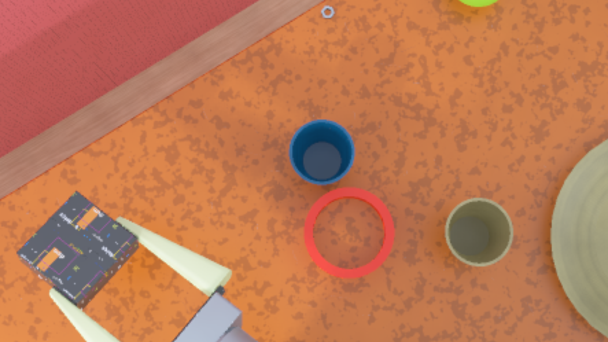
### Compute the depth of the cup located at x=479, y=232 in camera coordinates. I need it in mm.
Roughly 1185 millimetres.

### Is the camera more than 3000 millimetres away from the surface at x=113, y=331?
no

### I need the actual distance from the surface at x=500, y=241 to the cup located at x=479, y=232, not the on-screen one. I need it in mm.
approx 48 millimetres

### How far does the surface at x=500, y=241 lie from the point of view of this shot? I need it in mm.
Roughly 1139 millimetres from the viewpoint.

